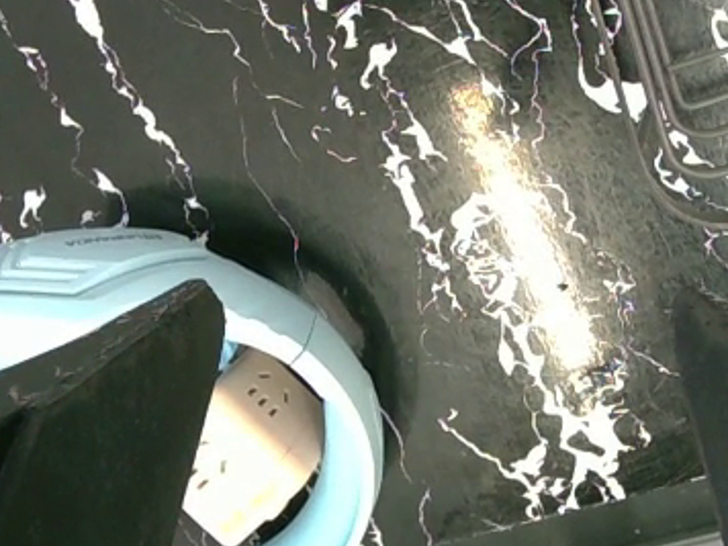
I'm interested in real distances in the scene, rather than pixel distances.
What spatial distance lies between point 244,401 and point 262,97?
0.431 feet

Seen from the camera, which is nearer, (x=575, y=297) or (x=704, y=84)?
(x=704, y=84)

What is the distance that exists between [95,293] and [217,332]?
0.574 feet

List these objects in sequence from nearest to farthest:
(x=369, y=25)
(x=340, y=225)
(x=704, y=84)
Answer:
(x=704, y=84) < (x=369, y=25) < (x=340, y=225)

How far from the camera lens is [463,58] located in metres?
0.322

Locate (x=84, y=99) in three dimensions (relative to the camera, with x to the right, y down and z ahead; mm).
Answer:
(-128, -81, 379)

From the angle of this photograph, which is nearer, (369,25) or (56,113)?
(369,25)

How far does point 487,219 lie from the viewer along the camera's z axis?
1.122ft

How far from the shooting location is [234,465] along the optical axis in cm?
34.9

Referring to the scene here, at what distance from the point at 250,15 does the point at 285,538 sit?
0.777 feet

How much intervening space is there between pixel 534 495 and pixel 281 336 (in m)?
0.150

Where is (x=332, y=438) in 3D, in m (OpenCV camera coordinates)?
(-0.013, 0.070, 0.352)

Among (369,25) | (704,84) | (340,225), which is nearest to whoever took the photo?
(704,84)

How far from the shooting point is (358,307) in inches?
14.71

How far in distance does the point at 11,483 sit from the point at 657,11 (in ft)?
0.930

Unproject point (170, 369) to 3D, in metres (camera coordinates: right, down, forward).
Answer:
(-0.029, 0.014, 0.129)

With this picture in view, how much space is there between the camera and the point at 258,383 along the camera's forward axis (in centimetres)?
36.5

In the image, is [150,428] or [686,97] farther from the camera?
[686,97]

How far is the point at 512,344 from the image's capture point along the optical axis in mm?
358

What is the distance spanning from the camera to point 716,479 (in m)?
0.124

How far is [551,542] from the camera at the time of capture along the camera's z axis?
0.391m

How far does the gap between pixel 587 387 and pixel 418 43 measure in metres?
0.169

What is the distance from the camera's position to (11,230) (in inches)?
16.31
